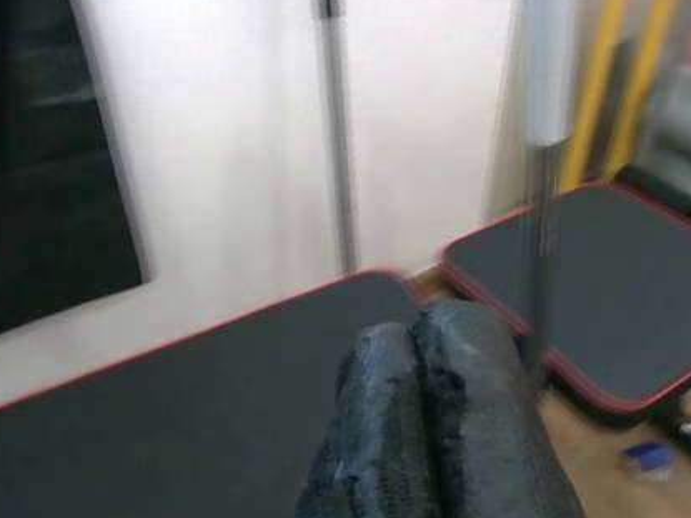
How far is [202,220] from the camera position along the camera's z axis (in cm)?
90.1

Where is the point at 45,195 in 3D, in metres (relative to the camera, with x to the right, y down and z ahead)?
(-0.311, -0.067, 0.715)

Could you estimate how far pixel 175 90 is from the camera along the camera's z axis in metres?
0.786

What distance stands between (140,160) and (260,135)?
0.528 feet

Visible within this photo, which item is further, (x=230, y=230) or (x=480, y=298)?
(x=230, y=230)

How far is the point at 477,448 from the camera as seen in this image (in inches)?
2.72

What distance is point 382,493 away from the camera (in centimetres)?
6.7

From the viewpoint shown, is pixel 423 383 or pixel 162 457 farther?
pixel 162 457

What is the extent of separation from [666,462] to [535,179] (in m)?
0.792

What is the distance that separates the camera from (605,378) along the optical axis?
0.592 metres

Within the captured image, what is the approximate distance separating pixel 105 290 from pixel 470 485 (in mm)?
804

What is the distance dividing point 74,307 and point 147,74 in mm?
282

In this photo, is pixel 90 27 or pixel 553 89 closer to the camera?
pixel 553 89

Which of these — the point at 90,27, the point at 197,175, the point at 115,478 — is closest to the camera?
the point at 115,478

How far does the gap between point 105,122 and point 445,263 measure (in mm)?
393

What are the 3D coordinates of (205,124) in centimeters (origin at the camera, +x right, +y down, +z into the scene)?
(-17.1, -16.7, 83.2)

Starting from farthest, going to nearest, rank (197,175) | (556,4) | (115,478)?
(197,175)
(115,478)
(556,4)

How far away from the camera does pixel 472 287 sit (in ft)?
2.321

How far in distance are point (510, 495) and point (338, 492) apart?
0.017m

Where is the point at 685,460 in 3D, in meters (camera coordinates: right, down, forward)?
(0.523, 0.310, 1.023)

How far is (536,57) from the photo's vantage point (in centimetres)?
34.3

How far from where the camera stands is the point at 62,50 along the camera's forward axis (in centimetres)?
65.3

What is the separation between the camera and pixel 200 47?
2.551ft
